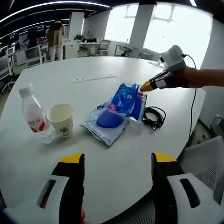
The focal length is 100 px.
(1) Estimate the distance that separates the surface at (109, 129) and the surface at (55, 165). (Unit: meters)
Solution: 0.195 meters
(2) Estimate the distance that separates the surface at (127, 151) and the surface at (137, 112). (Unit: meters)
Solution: 0.121 meters
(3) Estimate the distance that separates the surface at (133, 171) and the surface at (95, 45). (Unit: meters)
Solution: 3.731 meters
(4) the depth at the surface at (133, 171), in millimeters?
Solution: 217 millimeters
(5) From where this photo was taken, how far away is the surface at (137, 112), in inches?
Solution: 11.4 inches
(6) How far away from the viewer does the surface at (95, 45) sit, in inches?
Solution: 113.4 inches
